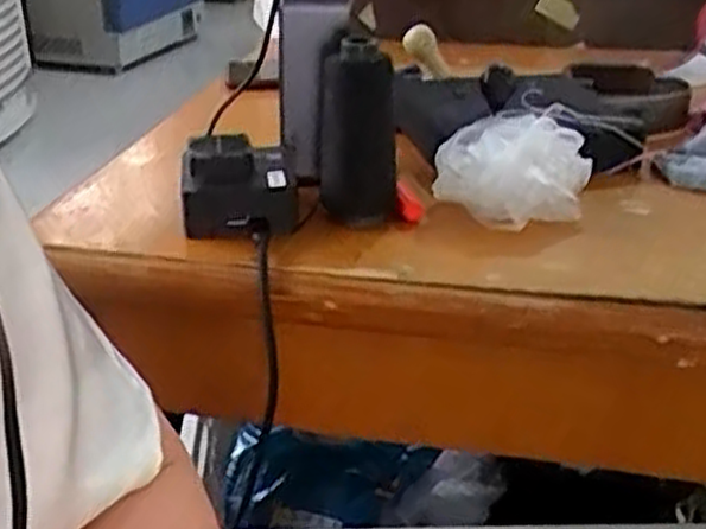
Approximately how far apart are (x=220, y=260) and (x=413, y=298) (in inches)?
4.66

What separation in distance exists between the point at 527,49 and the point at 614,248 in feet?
1.840

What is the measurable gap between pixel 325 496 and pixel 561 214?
0.379 m

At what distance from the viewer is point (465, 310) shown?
50.2 centimetres

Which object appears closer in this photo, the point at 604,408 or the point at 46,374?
the point at 46,374

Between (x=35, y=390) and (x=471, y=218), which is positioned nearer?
(x=35, y=390)

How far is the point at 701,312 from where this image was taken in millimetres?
480

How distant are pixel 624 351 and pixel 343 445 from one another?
0.370 meters

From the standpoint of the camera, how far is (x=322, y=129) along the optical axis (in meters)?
0.584

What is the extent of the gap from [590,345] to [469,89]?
1.006 ft

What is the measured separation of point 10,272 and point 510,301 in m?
0.294

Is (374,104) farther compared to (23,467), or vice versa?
(374,104)

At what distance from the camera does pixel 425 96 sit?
75.6 centimetres

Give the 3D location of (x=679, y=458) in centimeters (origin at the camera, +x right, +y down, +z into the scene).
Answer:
(18.1, 10.8, 51.8)

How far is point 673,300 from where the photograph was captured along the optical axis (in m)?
0.501

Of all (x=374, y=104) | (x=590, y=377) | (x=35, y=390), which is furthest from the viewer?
(x=374, y=104)

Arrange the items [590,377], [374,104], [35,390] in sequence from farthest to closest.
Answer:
[374,104] > [590,377] > [35,390]

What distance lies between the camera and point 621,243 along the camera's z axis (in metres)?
0.552

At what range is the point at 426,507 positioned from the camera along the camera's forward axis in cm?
84.2

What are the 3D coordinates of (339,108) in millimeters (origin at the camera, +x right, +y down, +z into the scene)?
(-8, -96, 565)

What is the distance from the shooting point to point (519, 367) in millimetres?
502

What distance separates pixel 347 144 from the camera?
0.578m

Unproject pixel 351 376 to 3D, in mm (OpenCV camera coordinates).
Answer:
(-1, 66, 545)
